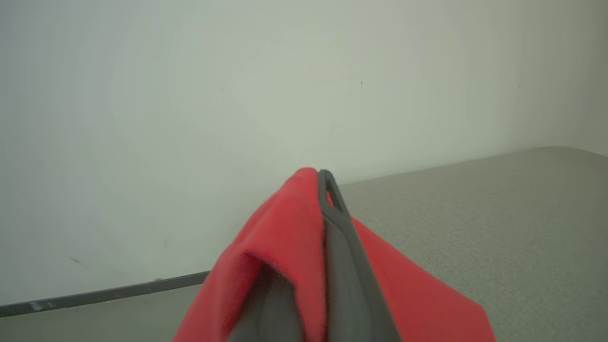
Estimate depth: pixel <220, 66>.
About 0.490 m from the camera.
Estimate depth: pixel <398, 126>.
About 0.610 m from the camera.
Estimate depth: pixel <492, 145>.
About 0.680 m from the camera.
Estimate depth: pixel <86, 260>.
About 0.677 m from the camera.
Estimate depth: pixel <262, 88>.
About 0.524 m from the camera.
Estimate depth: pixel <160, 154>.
About 0.565 m from the camera.
